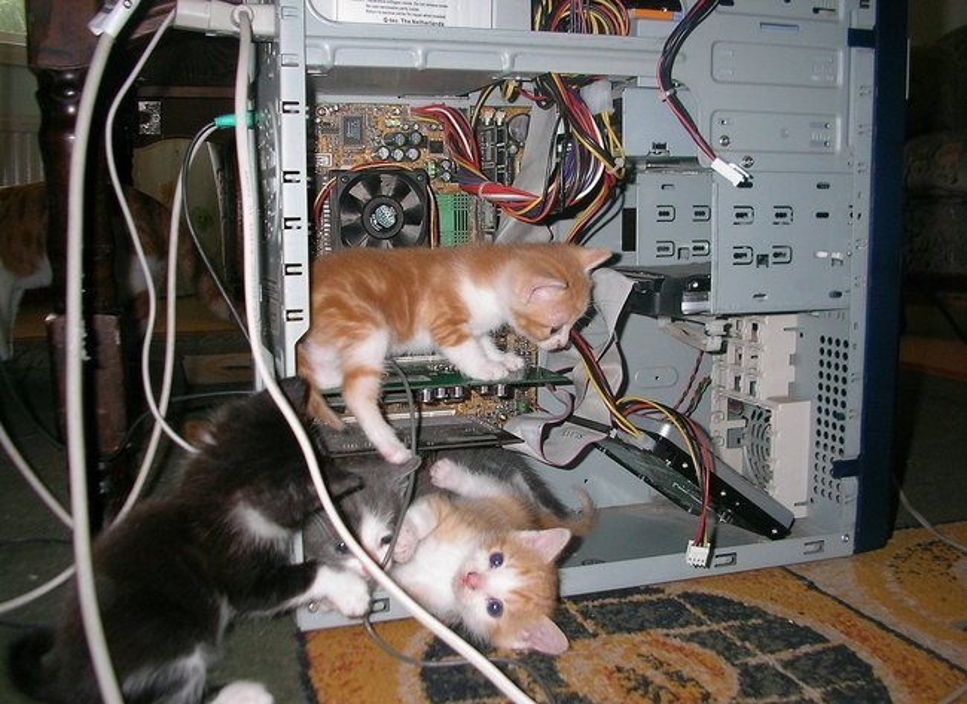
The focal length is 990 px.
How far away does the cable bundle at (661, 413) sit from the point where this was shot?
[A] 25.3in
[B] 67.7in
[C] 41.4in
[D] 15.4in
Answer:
A
